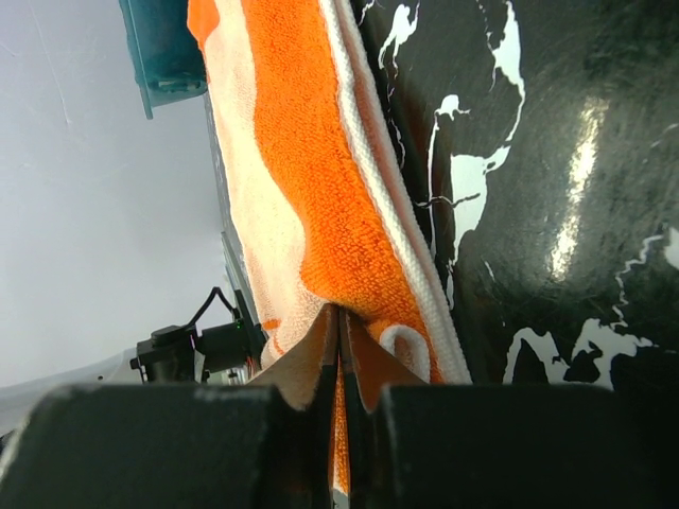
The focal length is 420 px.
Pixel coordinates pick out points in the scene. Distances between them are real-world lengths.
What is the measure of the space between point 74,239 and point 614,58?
2.796 feet

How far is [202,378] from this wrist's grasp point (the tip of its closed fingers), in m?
0.47

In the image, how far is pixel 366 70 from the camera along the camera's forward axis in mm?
123

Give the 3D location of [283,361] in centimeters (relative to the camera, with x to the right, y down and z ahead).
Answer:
(-1.3, 2.3, 9.3)

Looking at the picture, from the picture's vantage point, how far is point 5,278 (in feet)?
2.35

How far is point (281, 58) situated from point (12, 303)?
83.1 centimetres

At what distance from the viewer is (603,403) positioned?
34 millimetres

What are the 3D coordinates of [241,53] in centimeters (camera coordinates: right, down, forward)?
(-5.1, -10.3, 20.6)

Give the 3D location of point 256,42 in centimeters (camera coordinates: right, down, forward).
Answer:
(-3.5, -8.6, 16.5)

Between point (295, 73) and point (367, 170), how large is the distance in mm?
53

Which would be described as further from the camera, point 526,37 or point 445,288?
point 445,288

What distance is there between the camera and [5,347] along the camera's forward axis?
0.76 meters

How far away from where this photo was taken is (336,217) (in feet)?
0.41

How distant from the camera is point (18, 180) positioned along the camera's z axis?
26.23 inches

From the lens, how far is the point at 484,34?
8.1 centimetres

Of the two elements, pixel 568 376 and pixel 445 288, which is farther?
pixel 445 288

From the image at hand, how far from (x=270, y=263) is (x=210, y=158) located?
0.59 metres

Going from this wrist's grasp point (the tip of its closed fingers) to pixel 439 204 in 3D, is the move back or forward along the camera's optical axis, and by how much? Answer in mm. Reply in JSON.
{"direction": "back", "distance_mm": 44}

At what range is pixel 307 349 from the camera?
0.10 meters

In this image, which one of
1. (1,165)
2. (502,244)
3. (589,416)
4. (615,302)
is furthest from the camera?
(1,165)

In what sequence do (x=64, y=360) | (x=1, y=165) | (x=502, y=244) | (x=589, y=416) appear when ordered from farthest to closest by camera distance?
1. (x=64, y=360)
2. (x=1, y=165)
3. (x=502, y=244)
4. (x=589, y=416)

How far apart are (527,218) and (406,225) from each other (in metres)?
0.04

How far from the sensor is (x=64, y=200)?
2.307ft

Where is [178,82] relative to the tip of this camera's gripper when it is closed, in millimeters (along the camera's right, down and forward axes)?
(-166, -199, 270)

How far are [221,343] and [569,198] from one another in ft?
1.77

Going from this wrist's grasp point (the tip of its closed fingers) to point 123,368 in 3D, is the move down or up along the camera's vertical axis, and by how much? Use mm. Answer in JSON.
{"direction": "down", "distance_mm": 113}

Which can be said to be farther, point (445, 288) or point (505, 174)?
point (445, 288)
